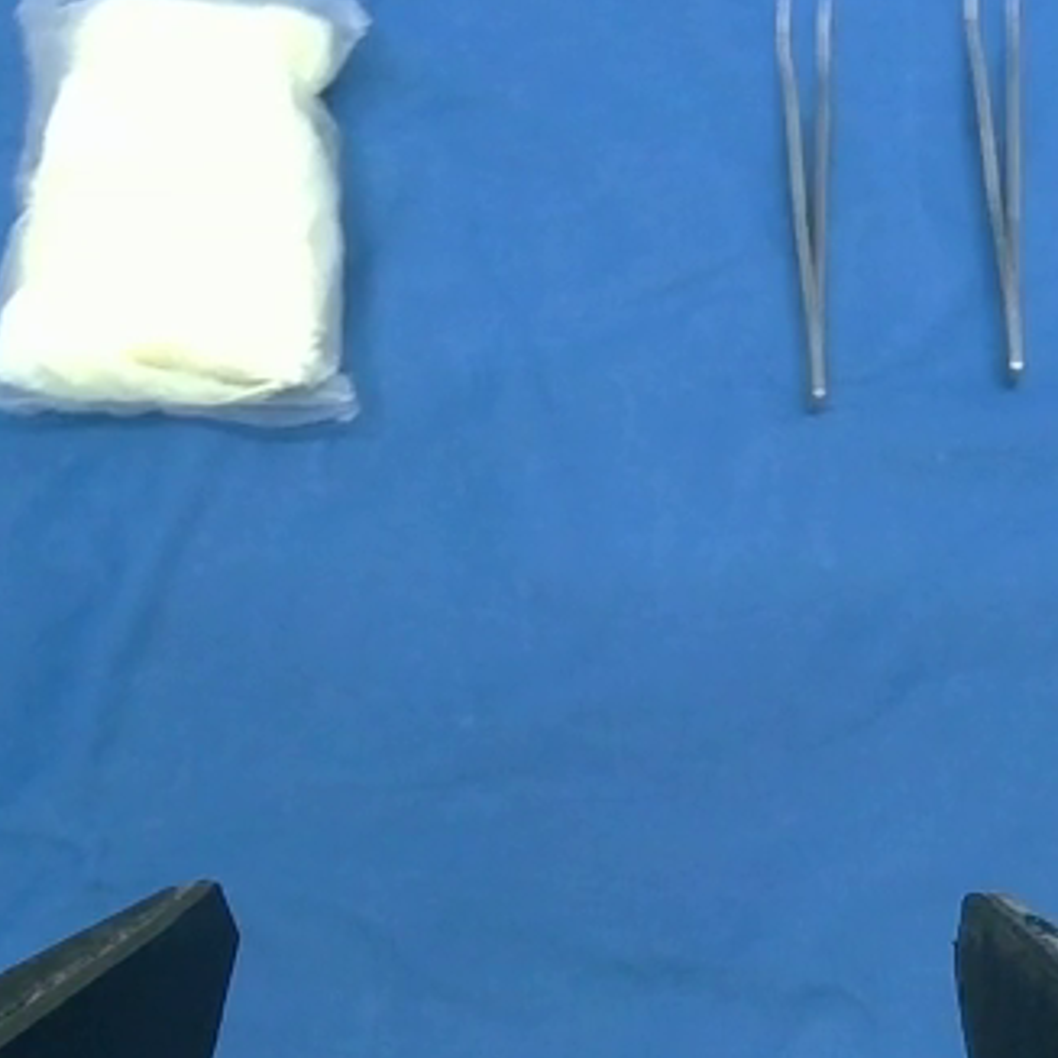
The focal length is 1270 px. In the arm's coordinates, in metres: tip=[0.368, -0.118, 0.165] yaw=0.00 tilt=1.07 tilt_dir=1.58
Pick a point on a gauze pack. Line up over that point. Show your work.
Gauze pack: pixel (173, 260)
Going straight down, the gripper lands at: (623, 968)
Error right in the picture ~ -0.108 m
Error up in the picture ~ 0.163 m
Picture right, in the arm's axes = (cos(yaw), sin(yaw)) = (cos(0.00), sin(0.00)) = (1.000, 0.000)
Picture up, in the arm's axes = (-sin(yaw), cos(yaw)) = (0.000, 1.000)
Move = error right * picture right + error up * picture up = -0.108 * (1.000, 0.000) + 0.163 * (0.000, 1.000) = (-0.108, 0.163) m
Target = tip + move = (0.368, -0.118) + (-0.108, 0.163) = (0.260, 0.045) m
Length of the move = sqrt((-0.108)**2 + 0.163**2) = 0.196 m
Lined up before moving (within 0.02 m)? 0.196 >= 0.02, so no
